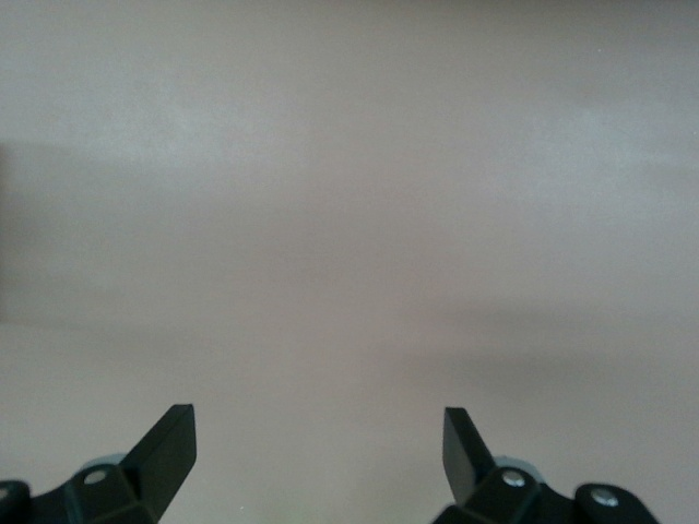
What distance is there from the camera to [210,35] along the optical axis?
0.53 meters

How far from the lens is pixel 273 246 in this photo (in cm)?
57.4

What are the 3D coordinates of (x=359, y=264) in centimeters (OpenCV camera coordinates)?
(1.0, 0.1, 57.8)

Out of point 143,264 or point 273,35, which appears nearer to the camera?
point 273,35

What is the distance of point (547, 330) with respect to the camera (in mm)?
593

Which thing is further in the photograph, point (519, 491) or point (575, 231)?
point (575, 231)

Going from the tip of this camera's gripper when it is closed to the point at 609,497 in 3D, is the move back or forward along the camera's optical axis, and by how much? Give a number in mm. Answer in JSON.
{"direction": "back", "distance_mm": 69}

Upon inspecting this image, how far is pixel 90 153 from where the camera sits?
0.56 metres

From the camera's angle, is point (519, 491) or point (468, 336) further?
point (468, 336)

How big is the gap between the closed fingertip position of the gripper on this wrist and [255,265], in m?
0.43

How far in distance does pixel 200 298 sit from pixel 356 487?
1.187ft

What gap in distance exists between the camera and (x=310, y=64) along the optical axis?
0.54 m

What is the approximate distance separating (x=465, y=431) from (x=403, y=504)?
0.60 meters

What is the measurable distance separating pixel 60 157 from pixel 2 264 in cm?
17.2

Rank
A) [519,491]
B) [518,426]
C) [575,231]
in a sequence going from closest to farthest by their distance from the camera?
[519,491] < [575,231] < [518,426]

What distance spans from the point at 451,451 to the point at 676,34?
0.65 meters

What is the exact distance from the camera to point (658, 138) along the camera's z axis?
1.818 feet

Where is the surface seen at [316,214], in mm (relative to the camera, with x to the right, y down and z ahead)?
(-48, -66, 568)

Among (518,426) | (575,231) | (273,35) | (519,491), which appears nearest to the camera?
(519,491)

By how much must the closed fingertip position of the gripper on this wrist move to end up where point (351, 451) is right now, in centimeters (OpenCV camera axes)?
(0.9, 21.7, 45.6)

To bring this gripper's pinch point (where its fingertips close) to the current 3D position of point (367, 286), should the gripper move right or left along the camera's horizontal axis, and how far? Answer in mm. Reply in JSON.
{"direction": "right", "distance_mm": 32}

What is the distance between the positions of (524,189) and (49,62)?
2.101 feet

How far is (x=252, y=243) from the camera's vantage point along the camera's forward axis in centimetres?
57.3

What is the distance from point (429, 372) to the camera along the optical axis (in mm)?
602

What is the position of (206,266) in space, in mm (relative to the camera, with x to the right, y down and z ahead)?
(-199, 4, 578)

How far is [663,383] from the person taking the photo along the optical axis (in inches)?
23.80

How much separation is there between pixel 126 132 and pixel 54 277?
22.6 cm
